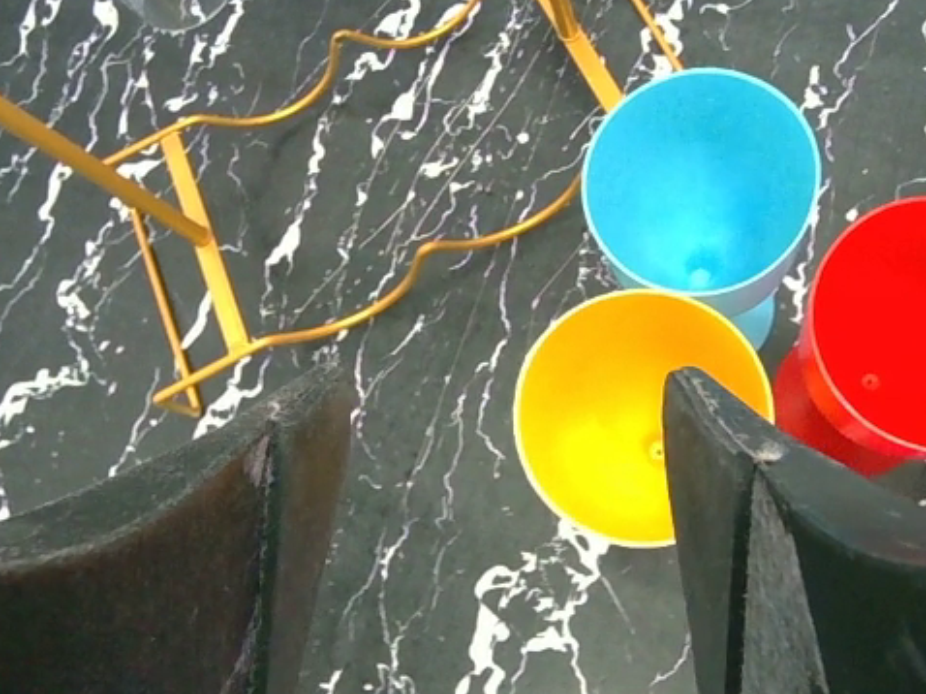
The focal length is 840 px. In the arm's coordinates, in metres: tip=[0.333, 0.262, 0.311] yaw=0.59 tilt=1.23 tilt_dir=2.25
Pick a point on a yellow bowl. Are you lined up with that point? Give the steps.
Yellow bowl: pixel (638, 334)
Where the gripper would land if lowered straight down: (636, 498)
Error right in the image ≈ 0.009 m
Error up in the image ≈ 0.052 m
Image right, in the arm's axes = (cos(yaw), sin(yaw)) = (cos(0.59), sin(0.59)) = (0.831, 0.556)
Image up, in the arm's axes = (-sin(yaw), cos(yaw)) = (-0.556, 0.831)
Move = error right × image right + error up × image up = 0.009 × (0.831, 0.556) + 0.052 × (-0.556, 0.831) = (-0.021, 0.048) m
Goal = tip + move = (0.333, 0.262) + (-0.021, 0.048) = (0.312, 0.310) m
Distance to move = √((-0.021)² + 0.048²) = 0.052 m
Lined up (within 0.02 m)? 0.052 ≥ 0.02, so no
